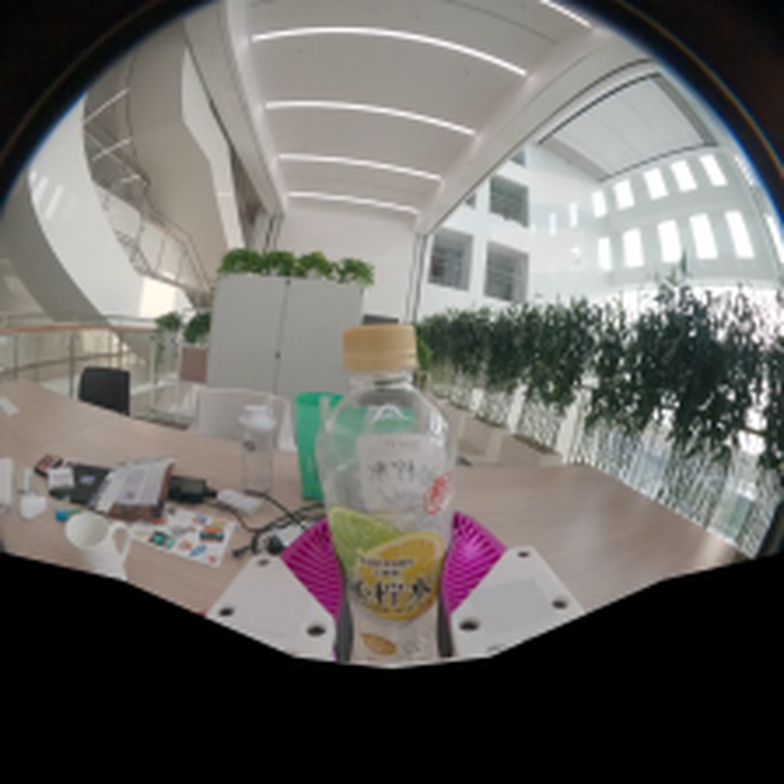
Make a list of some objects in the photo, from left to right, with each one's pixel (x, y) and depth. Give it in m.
1. green potted plant: [166, 330], 2.673 m
2. sticker sheet: [187, 533], 0.418 m
3. green potted plant: [197, 330], 2.824 m
4. white chair: [218, 411], 1.011 m
5. white power adapter: [232, 498], 0.571 m
6. green potted plant: [239, 260], 2.726 m
7. clear plastic bottle: [257, 421], 0.611 m
8. white cabinet: [271, 334], 2.812 m
9. green potted plant: [274, 264], 2.848 m
10. green plastic cup: [309, 407], 0.662 m
11. green potted plant: [313, 264], 2.949 m
12. green potted plant: [351, 271], 3.043 m

